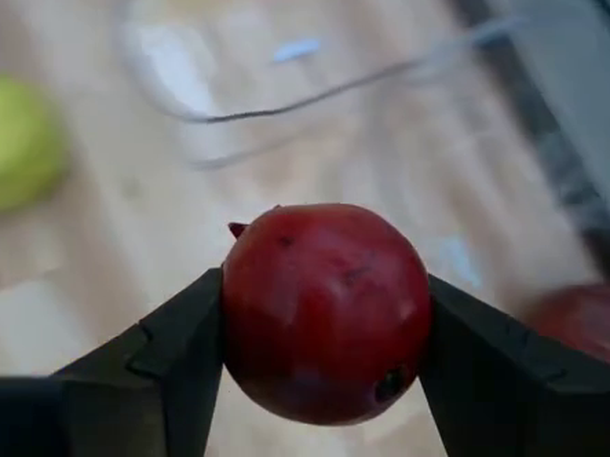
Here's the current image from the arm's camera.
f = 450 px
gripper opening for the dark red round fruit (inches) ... 1.6
